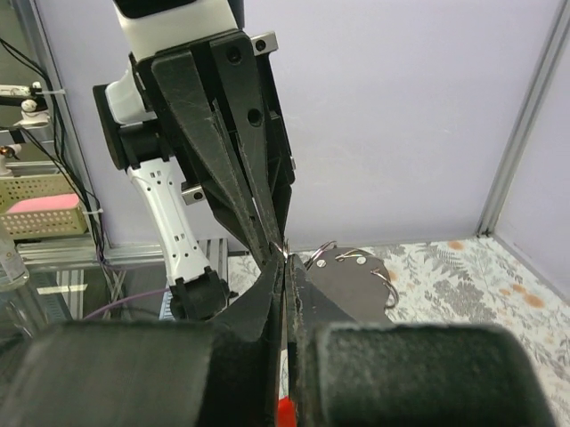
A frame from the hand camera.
Order the spot at (300,207) and the spot at (297,41) by distance to the camera: which is closest?
a: the spot at (300,207) b: the spot at (297,41)

b

Which lies at a shorter distance from the camera: the spot at (169,205) or the spot at (350,378)?
a: the spot at (169,205) b: the spot at (350,378)

b

Length of the straight line joining the spot at (300,207) and the spot at (194,195)?
a: 657 mm b: 306 mm

a

